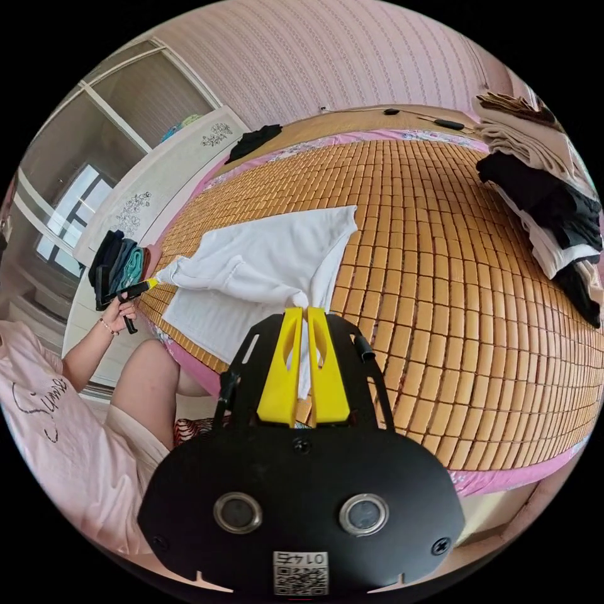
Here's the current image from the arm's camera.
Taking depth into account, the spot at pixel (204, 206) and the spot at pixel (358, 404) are 1.055 m apart.
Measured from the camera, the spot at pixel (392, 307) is 0.223 m away.
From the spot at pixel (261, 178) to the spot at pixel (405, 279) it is 0.685 m.
